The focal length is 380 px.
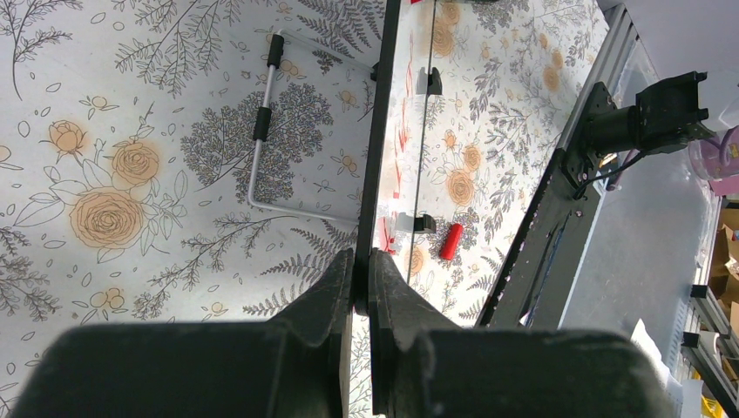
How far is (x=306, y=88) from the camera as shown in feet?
1.067

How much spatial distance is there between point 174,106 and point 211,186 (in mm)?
62

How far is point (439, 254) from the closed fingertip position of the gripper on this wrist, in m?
0.259

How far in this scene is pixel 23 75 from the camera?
22.4 centimetres

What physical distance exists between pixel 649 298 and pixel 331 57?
69.2cm

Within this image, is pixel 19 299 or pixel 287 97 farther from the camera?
pixel 287 97

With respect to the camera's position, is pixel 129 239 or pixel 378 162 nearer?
pixel 378 162

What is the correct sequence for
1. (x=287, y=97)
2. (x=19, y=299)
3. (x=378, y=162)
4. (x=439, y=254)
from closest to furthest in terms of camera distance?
(x=378, y=162) → (x=19, y=299) → (x=287, y=97) → (x=439, y=254)

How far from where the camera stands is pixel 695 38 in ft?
2.257

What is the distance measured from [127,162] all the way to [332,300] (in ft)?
0.750

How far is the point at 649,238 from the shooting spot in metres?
0.683

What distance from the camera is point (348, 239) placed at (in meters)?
0.337

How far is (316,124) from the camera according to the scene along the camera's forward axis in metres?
0.328

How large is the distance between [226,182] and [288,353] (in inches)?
10.62

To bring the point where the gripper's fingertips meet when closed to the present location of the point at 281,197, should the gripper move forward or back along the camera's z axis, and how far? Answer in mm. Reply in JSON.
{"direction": "forward", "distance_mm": 156}

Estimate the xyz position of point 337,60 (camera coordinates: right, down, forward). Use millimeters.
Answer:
(-31, -141, 344)

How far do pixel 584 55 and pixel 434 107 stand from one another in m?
0.366

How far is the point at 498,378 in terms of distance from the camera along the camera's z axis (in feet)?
0.102

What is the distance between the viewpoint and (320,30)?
0.337 m

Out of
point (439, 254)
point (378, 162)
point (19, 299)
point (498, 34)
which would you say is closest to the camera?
point (378, 162)

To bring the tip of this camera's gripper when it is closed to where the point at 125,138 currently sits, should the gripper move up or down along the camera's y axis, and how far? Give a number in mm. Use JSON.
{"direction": "up", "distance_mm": 69}

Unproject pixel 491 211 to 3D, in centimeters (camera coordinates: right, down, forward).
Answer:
(14.4, -0.2, 44.8)

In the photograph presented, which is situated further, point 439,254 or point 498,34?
point 498,34

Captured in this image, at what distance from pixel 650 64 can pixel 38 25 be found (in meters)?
0.946

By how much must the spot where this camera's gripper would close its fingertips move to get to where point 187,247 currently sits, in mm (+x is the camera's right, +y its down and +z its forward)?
(-128, 6, 116)

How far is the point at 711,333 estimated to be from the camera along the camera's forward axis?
2.538 feet

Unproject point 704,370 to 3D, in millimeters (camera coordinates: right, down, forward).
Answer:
(672, 317, 747)
